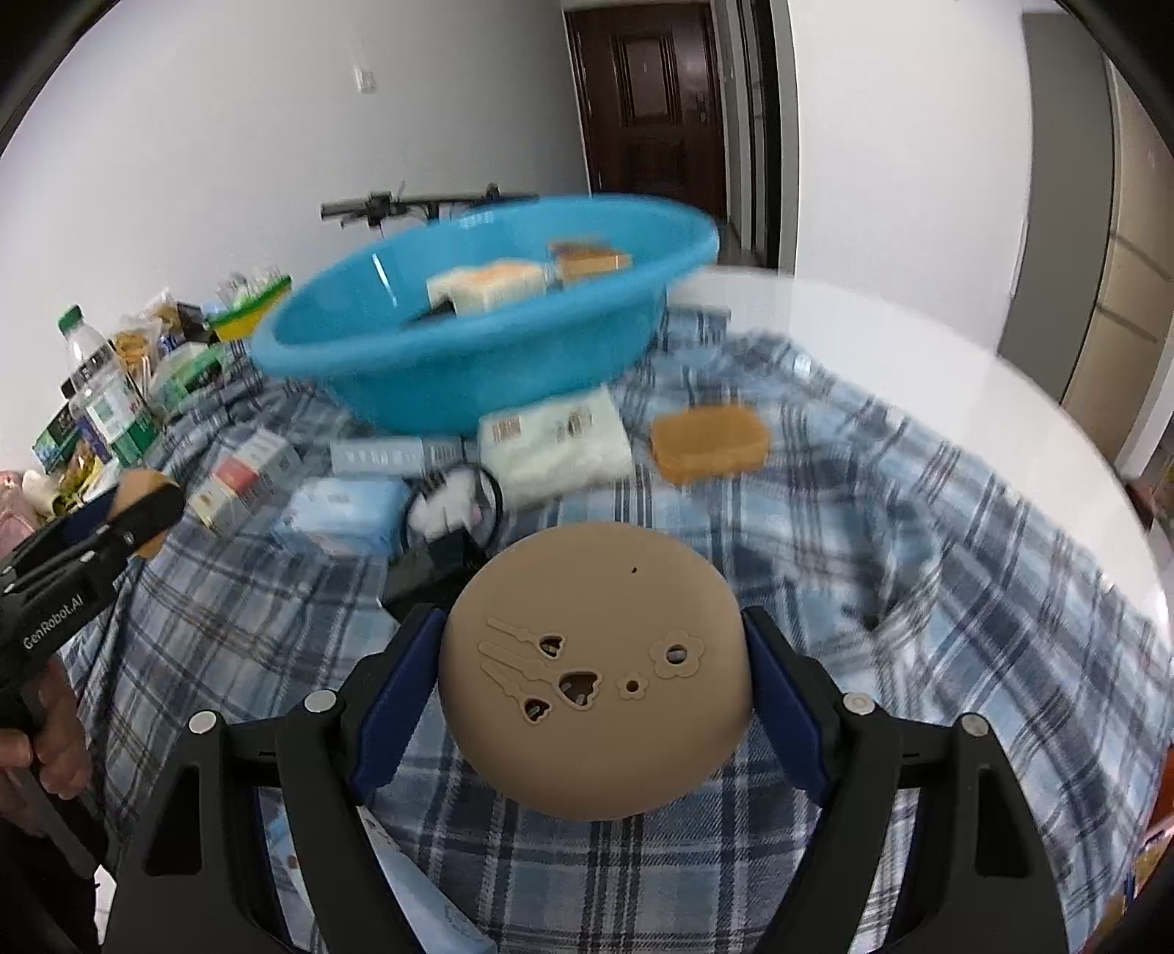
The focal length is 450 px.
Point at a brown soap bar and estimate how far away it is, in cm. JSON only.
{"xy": [703, 442], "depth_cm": 22.4}
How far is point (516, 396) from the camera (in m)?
0.236
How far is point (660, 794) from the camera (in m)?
0.080
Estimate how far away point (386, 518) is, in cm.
21.0
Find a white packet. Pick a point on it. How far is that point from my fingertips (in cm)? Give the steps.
Where the fingertips would meet: at (588, 615), depth ≈ 12.9 cm
White packet: at (560, 445), depth ≈ 21.6 cm
Forward = object depth - fingertip depth = 21.6 - 12.9 = 8.7 cm
Right of the fingertips ≈ -1.3 cm
Down from the fingertips ≈ -5.8 cm
Distance = sqrt(forward^2 + right^2 + down^2) = sqrt(8.7^2 + (-1.3)^2 + (-5.8)^2) = 10.5 cm
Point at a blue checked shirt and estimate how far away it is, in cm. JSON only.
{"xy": [899, 564], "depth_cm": 15.2}
